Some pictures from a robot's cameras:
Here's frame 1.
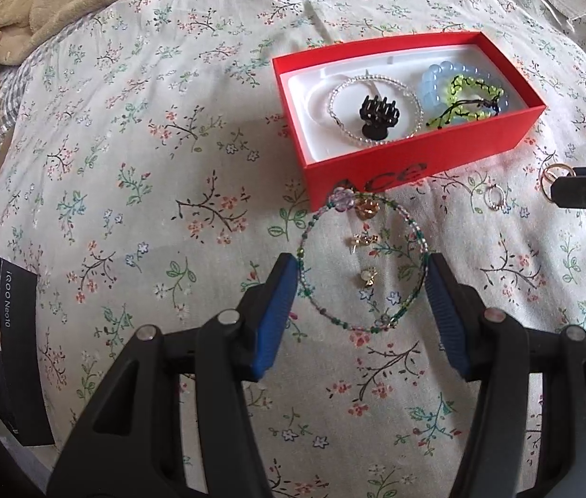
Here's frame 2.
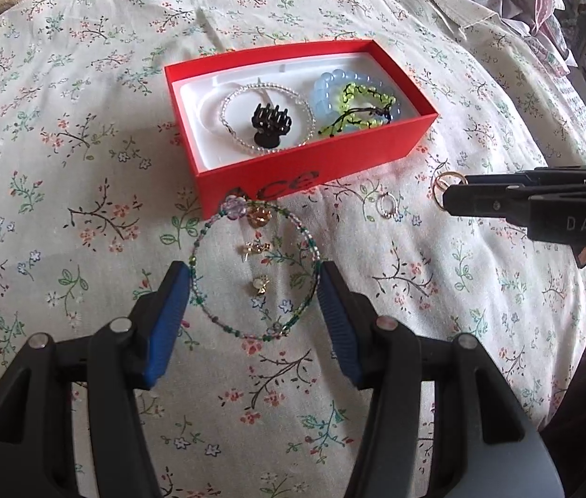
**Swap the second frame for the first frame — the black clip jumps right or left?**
right

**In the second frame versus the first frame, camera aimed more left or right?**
right

